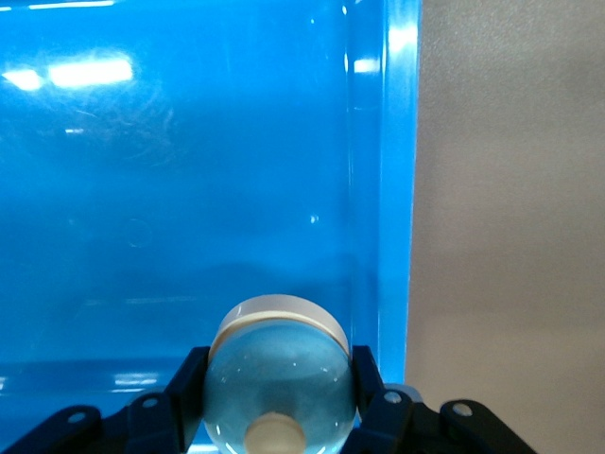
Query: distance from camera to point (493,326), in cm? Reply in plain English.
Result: The depth of point (493,326) is 21.4 cm.
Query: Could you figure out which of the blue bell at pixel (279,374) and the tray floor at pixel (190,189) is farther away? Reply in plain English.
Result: When the blue bell at pixel (279,374) and the tray floor at pixel (190,189) are compared by camera distance, the farther is the tray floor.
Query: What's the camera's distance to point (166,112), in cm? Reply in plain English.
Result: The depth of point (166,112) is 17.2 cm.
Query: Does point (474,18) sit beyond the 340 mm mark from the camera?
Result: no
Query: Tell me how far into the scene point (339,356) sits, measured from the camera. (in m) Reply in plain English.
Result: Point (339,356) appears at a camera distance of 0.135 m.
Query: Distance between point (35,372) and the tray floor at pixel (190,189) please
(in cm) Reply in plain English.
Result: The real-world distance between point (35,372) and the tray floor at pixel (190,189) is approximately 16.6 cm.
